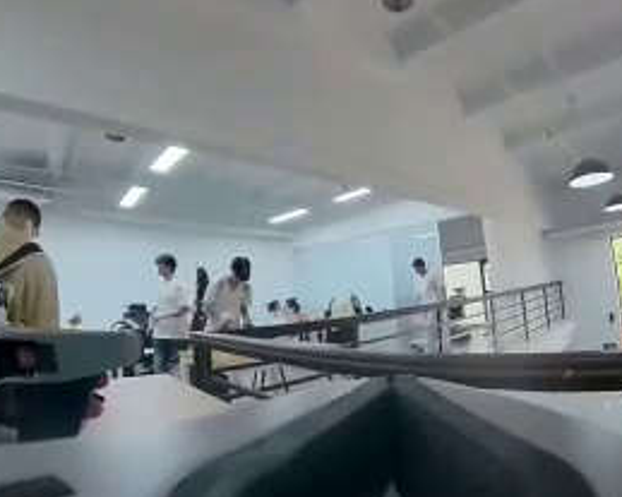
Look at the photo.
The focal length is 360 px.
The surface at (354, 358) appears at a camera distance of 105 cm.
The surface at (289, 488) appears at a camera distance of 7 cm.
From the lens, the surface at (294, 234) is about 625 cm away.
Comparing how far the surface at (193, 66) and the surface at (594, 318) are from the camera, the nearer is the surface at (193, 66).
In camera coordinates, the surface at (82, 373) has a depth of 23 cm.
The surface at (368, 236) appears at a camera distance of 600 cm.
